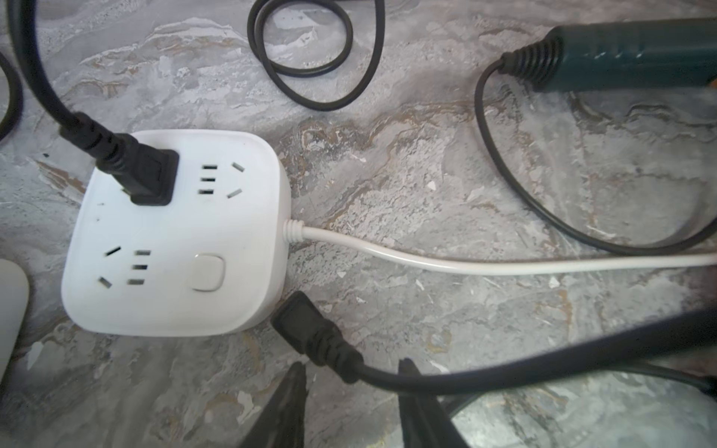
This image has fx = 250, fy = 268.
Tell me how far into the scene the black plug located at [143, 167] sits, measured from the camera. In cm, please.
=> The black plug located at [143, 167] sits about 10.9cm away.
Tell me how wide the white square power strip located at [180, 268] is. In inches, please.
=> Around 3.9in across.
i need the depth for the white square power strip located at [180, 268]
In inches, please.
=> I'd say 4.4in.
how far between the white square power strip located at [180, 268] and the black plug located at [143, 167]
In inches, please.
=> About 1.7in, straight-line.
